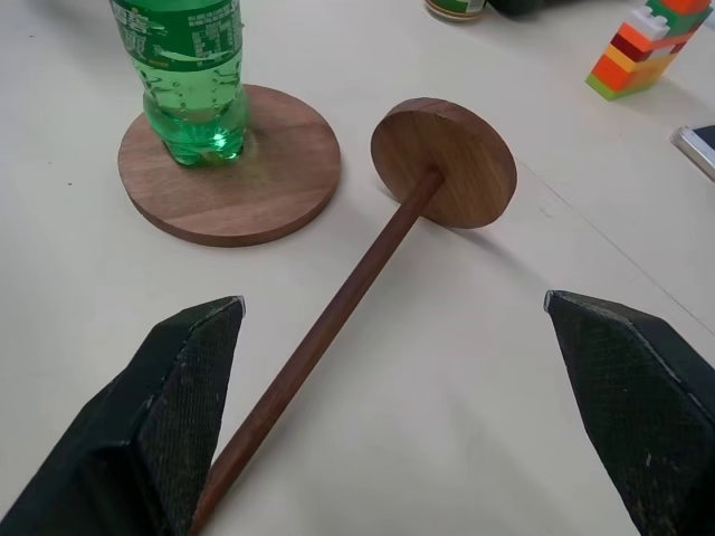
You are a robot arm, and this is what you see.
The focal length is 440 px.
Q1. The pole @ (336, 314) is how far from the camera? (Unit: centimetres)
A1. ~21.2 cm

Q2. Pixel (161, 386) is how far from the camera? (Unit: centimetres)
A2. ~6.3 cm

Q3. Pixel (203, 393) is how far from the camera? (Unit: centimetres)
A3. ~7.7 cm

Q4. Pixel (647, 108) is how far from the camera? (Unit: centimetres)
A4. ~41.1 cm

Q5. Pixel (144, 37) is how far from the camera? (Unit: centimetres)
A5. ~20.2 cm

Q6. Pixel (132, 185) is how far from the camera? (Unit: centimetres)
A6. ~26.5 cm

